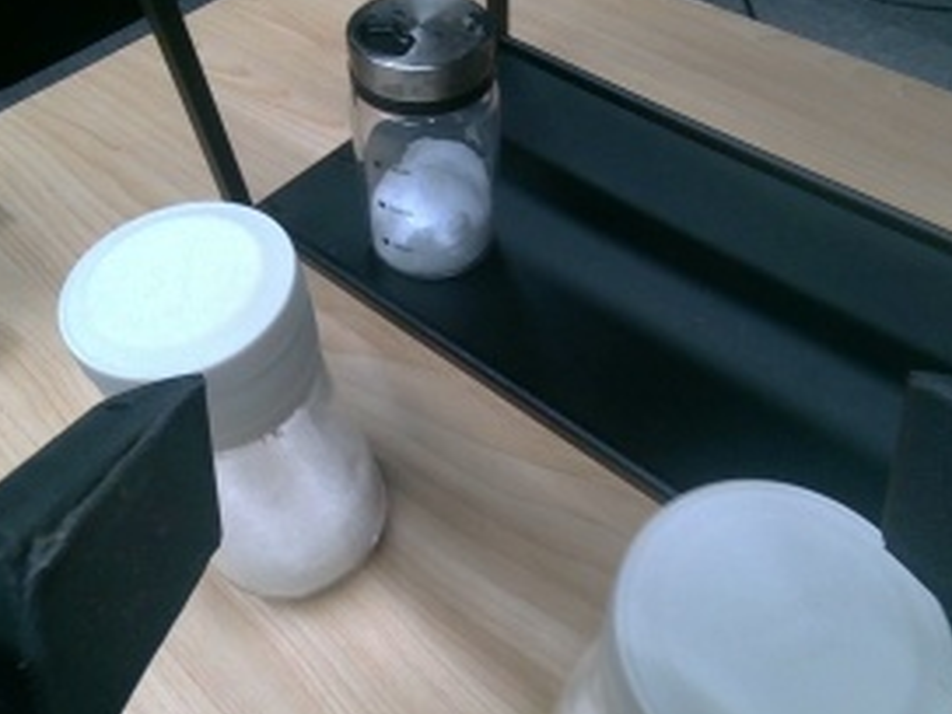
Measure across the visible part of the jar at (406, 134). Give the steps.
Actual size ≈ 5.5 cm
Edge pixels: (356, 137), (499, 130)
Size in the image = √((499 - 356)² + (137 - 130)²) = 143 px
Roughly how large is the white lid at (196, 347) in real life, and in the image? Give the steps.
Actual size ≈ 6.0 cm
Edge pixels: (152, 216), (229, 445)
Size in the image = √((229 - 152)² + (445 - 216)²) = 242 px
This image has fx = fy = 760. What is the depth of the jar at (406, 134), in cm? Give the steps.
Depth = focal length · actual size / size in the image = 760 · 5.5 / 143 = 29.2 cm
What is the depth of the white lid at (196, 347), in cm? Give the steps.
Depth = focal length · actual size / size in the image = 760 · 6.0 / 242 = 18.8 cm
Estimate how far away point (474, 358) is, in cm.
31.4
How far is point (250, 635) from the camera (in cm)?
26.2
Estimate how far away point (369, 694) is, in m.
0.249
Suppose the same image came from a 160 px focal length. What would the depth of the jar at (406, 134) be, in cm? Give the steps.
Depth = focal length · actual size / size in the image = 160 · 5.5 / 143 = 6.2 cm
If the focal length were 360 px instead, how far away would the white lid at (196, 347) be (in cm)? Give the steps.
Depth = focal length · actual size / size in the image = 360 · 6.0 / 242 = 8.9 cm
